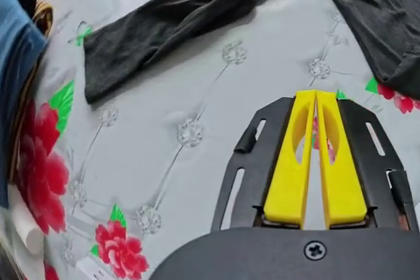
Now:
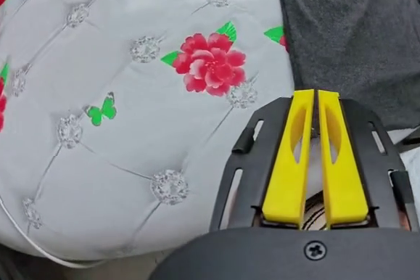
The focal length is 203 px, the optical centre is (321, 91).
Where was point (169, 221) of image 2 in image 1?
hidden
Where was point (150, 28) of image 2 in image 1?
hidden
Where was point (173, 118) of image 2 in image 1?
hidden
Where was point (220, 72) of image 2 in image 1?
hidden
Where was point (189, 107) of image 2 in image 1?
hidden
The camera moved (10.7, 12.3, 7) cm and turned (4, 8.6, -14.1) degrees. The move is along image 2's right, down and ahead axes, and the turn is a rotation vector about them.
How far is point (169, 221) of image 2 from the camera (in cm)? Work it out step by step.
Match in image 1: hidden, so can't triangulate
Estimated depth ~ 15.3 cm
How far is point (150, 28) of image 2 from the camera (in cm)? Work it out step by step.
Match in image 1: hidden, so can't triangulate
Estimated depth ~ 19.8 cm
